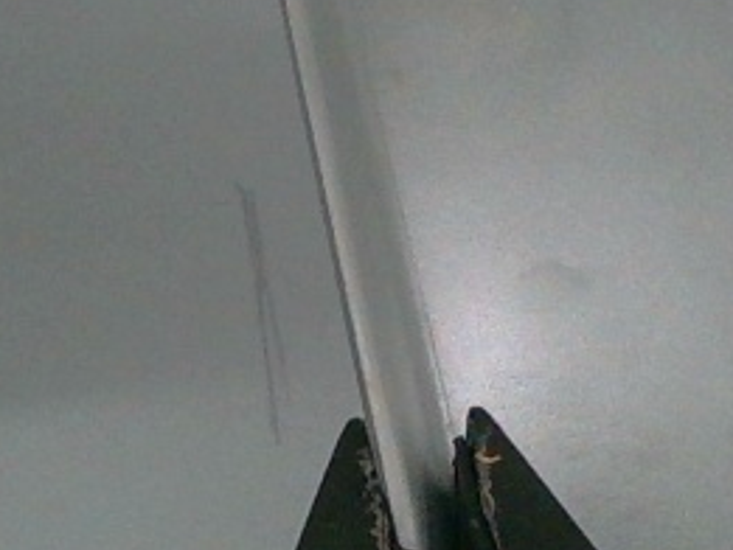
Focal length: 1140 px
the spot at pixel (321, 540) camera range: 0.081 meters
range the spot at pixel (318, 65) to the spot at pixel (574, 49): 0.029 meters
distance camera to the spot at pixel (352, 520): 0.082 meters
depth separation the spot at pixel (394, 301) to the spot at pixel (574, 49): 0.021 meters
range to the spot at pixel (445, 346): 0.108 meters
